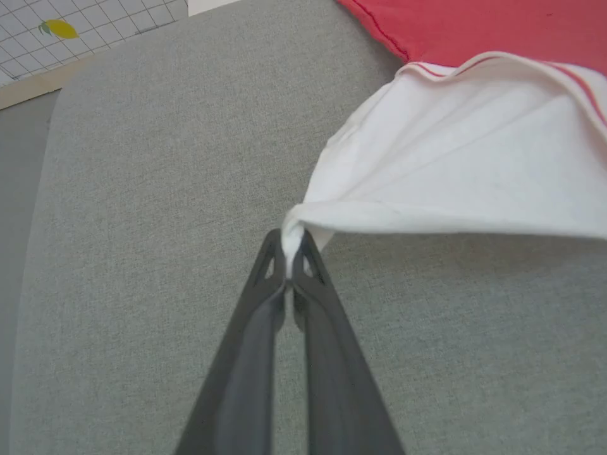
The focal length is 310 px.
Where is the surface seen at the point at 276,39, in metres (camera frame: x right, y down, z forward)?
(-0.025, -0.176, 0.279)

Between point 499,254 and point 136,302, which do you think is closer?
point 499,254

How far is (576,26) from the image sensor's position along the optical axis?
22.1 cm

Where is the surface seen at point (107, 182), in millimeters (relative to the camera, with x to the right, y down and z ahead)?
(-174, -40, 256)

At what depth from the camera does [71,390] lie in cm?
20.2

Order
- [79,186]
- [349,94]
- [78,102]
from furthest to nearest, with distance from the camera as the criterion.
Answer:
1. [78,102]
2. [79,186]
3. [349,94]

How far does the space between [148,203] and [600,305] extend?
303mm

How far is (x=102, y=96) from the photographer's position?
30.2 cm

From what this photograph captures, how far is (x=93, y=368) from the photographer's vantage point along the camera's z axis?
203 millimetres

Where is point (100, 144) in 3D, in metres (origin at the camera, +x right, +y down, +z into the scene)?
(-0.195, -0.080, 0.274)

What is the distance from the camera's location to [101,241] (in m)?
0.236

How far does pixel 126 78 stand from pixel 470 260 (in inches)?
13.97

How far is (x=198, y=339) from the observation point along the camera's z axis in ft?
0.649

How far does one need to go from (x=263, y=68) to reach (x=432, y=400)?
0.899 ft

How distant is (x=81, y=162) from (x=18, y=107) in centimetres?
99.8

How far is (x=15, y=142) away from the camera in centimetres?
83.6

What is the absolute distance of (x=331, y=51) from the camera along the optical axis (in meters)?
0.261

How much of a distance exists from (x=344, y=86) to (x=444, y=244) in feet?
0.465

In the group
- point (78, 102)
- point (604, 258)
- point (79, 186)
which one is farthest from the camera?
point (78, 102)

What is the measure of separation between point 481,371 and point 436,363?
0.077ft

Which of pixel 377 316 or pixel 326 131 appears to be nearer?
pixel 377 316

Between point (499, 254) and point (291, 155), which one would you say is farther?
point (291, 155)

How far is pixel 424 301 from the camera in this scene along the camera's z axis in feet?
0.621
